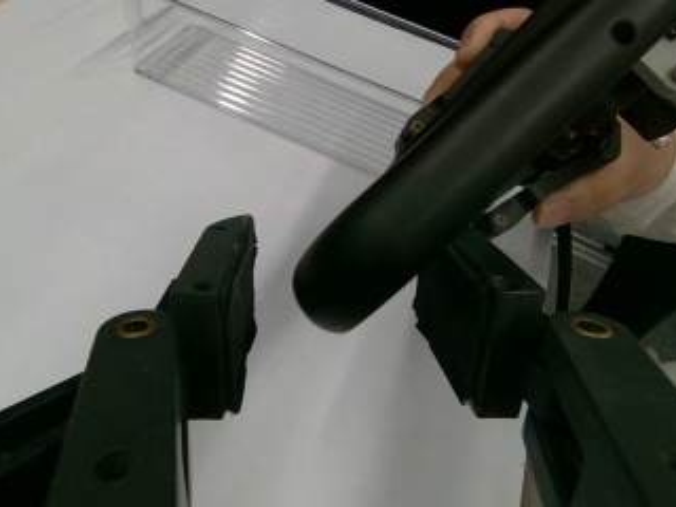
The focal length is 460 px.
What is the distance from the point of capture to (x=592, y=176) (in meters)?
0.202

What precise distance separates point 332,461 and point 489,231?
0.439ft

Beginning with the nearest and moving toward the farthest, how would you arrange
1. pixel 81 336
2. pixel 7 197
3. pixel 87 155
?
1. pixel 81 336
2. pixel 7 197
3. pixel 87 155

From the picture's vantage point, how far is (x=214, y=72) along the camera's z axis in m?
0.388

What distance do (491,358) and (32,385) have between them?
22.3 cm

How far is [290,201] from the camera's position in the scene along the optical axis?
32.2cm

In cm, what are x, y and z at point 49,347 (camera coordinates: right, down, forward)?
(-14.8, 4.8, 22.4)

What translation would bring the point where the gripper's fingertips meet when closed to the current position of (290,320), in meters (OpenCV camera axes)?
(-0.031, 0.037, 0.156)

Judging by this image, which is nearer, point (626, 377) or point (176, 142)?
point (626, 377)

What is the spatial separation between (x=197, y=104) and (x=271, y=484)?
0.283 metres

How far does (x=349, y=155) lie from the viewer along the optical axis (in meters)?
0.364

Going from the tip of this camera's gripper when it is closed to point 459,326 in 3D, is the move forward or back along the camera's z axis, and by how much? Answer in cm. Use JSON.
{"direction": "back", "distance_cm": 2.3}

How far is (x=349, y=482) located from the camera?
0.223 meters

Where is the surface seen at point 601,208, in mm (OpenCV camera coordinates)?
(116, -20, 210)

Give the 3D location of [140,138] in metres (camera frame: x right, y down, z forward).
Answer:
(-0.144, -0.084, 0.325)

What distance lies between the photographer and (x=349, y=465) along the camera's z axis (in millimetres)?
227

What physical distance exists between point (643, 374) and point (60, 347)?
0.809 ft

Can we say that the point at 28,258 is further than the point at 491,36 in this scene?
Yes

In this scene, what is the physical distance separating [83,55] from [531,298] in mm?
412

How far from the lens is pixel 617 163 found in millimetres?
208

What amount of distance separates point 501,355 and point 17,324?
0.244 metres

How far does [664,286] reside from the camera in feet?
1.467

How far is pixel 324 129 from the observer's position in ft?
1.231

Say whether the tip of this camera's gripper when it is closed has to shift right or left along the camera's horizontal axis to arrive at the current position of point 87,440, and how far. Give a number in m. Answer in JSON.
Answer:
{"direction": "left", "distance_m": 0.032}

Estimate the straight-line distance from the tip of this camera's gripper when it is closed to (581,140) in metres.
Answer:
0.139

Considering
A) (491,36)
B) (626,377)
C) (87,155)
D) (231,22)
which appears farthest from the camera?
(231,22)

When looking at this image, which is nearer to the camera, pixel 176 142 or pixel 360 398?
pixel 360 398
